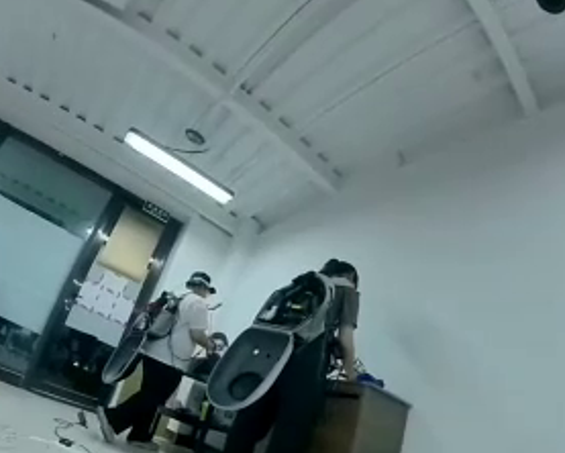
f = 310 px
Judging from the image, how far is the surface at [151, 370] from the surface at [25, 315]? About 177.3 cm
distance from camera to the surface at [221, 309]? About 346.1 cm
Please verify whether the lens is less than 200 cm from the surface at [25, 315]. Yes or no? No
